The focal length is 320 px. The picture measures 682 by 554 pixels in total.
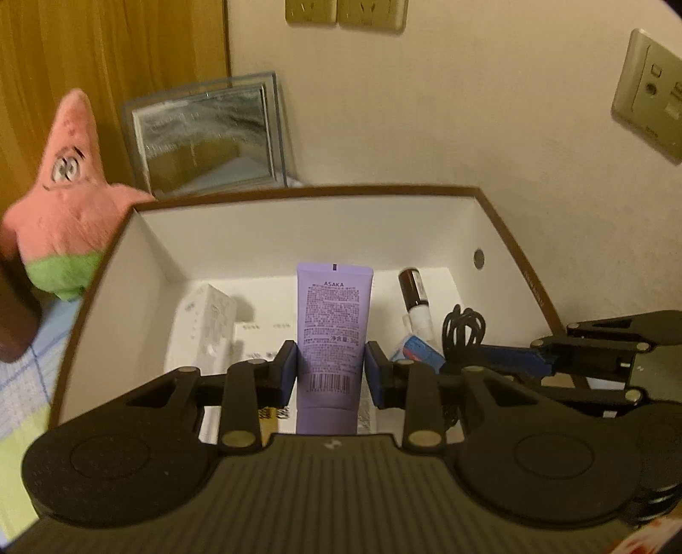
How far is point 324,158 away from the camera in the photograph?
42.4 centimetres

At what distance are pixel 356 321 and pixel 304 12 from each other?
14.31 inches

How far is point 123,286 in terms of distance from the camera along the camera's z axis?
23.3 centimetres

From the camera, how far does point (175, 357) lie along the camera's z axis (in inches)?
9.52

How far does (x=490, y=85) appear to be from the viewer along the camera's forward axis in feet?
0.745

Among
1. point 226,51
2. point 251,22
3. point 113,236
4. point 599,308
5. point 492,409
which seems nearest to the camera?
point 492,409

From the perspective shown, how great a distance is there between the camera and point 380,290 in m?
0.339

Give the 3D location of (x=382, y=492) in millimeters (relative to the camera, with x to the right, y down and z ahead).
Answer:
(9, 39, 46)

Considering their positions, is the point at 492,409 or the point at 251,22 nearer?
the point at 492,409

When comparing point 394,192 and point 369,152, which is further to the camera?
point 369,152

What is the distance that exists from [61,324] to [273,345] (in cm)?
29.0

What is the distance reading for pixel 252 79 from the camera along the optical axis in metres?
0.359

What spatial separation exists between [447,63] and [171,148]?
0.348m

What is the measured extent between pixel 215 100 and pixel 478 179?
33.8 cm

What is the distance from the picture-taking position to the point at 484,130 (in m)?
0.259

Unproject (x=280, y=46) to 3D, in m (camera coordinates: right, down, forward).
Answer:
(-0.071, -0.305, 0.347)

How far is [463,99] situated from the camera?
254 mm

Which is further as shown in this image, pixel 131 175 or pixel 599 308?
pixel 131 175

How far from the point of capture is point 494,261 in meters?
0.263

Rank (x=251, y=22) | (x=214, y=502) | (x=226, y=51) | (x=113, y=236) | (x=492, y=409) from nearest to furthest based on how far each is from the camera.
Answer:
(x=214, y=502) < (x=492, y=409) < (x=113, y=236) < (x=251, y=22) < (x=226, y=51)

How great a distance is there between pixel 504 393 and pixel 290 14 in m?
0.430

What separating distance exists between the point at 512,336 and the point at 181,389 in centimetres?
25.4

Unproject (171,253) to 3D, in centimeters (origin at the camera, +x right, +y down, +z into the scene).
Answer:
(-16.8, -2.0, 30.2)
